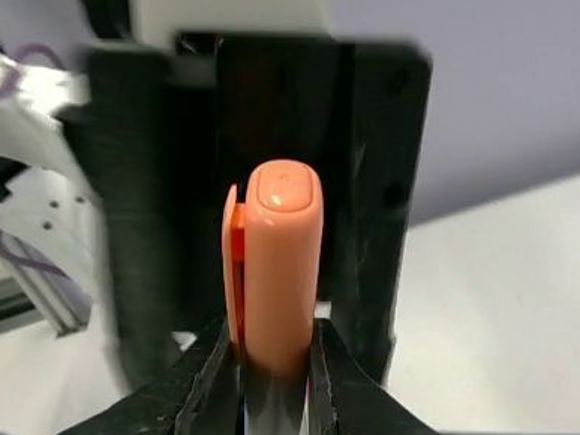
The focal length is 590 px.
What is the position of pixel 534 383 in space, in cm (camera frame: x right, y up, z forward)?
(22.2, -15.1, 52.3)

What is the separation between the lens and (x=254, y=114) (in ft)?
0.554

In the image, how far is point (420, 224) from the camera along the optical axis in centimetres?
81.2

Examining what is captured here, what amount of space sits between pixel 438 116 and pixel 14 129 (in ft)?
1.683

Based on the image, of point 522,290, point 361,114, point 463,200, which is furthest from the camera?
point 463,200

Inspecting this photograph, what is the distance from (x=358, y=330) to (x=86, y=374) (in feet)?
2.109

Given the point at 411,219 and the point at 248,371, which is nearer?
the point at 248,371

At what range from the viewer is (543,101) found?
743 millimetres

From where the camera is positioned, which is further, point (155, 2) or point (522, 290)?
point (522, 290)

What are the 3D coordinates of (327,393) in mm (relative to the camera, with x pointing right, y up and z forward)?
(6, -28, 93)

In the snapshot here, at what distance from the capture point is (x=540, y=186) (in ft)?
2.465

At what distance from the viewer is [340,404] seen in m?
0.089

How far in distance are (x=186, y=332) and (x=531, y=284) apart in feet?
1.739

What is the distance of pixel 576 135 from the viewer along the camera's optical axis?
2.536ft

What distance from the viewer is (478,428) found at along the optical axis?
1.656 ft

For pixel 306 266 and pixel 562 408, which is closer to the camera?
pixel 306 266

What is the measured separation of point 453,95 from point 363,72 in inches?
23.55

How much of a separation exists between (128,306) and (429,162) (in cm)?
64.8

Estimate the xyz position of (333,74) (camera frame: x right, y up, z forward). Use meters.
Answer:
(0.012, 0.040, 0.169)

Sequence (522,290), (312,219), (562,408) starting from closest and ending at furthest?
(312,219)
(562,408)
(522,290)

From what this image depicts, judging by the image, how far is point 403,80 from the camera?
0.167 metres

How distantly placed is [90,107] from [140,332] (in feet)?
0.214

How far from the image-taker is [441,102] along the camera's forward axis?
72.7cm
